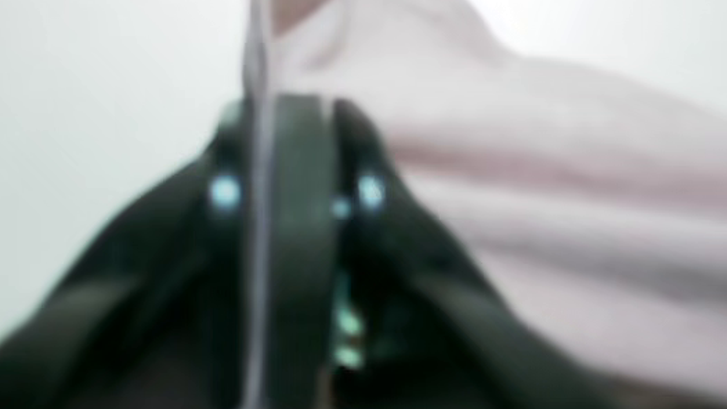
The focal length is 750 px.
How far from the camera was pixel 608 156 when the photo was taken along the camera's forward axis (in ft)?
0.566

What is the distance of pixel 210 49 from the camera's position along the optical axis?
7.68 inches

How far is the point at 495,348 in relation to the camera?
77mm

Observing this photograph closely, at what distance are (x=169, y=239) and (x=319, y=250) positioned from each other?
1.9 centimetres

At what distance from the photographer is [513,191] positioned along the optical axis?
0.173m

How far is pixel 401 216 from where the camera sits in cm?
9.6

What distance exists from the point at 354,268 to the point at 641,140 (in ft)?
0.328

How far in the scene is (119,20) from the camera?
19.7 centimetres

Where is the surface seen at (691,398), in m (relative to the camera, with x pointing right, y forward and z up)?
(0.070, 0.171, -0.042)

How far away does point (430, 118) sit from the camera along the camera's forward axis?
17.2 centimetres

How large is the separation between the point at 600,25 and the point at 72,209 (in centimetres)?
14.3

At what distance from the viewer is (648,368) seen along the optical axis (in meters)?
0.172

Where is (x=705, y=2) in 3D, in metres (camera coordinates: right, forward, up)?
(0.082, 0.191, 0.049)

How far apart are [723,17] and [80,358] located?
176 millimetres

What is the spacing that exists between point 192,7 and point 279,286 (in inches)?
4.81

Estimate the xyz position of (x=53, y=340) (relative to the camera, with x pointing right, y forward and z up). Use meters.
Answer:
(-0.030, 0.070, -0.013)

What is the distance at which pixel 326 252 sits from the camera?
96 millimetres
